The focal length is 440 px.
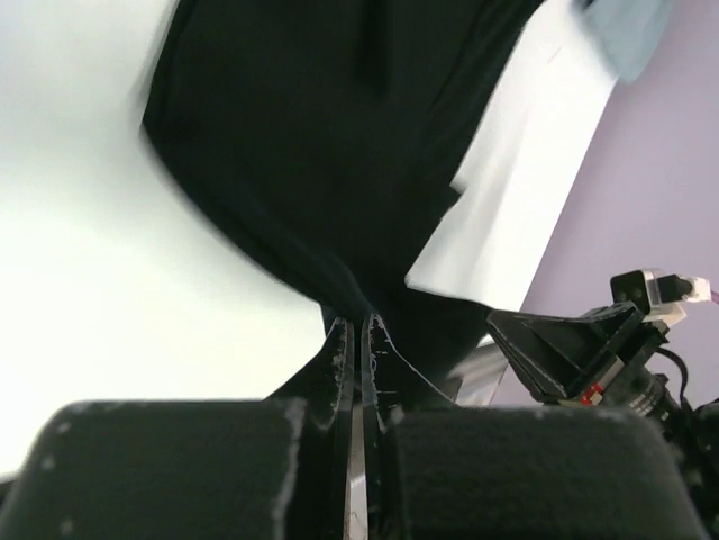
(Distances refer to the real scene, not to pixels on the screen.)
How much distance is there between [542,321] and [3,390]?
34.5 cm

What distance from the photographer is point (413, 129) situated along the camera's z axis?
34.3cm

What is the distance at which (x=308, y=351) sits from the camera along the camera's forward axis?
0.37 metres

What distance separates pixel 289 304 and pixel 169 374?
96 mm

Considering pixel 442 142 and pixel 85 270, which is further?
pixel 442 142

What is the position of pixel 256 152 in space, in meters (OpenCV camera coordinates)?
(-0.061, -0.069, 0.251)

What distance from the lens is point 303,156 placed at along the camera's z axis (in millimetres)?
276

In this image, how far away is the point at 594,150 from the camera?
28.88 inches

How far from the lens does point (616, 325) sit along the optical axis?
1.137 feet

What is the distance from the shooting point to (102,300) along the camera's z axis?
229 millimetres

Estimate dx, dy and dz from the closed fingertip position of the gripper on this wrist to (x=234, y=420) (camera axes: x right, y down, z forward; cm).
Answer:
(-0.8, -0.6, -11.6)

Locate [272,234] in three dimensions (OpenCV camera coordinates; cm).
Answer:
(-5.5, -2.4, 26.6)

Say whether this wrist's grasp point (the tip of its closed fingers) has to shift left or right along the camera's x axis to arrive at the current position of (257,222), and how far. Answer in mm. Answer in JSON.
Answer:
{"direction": "left", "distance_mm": 60}

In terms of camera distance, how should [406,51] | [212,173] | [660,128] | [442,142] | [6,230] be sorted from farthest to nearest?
[660,128], [442,142], [406,51], [212,173], [6,230]

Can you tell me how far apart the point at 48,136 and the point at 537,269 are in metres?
0.76

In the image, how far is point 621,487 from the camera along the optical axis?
31 millimetres

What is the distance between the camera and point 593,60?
56.9cm

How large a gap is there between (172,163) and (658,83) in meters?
0.76

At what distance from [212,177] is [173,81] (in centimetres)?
4.9

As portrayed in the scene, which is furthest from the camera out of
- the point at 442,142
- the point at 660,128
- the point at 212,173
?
the point at 660,128

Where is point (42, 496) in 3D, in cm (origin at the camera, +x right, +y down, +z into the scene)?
(-2.2, 1.6, 3.0)

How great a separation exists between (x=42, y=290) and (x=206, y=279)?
85 millimetres

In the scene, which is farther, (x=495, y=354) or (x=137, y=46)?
(x=495, y=354)

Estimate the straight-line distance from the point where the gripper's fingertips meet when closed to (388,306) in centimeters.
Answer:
22.7

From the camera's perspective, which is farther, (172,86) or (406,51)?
(406,51)

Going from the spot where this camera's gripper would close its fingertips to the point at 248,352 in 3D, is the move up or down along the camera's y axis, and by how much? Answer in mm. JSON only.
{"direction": "down", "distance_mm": 40}

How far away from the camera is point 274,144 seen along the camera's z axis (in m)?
0.26
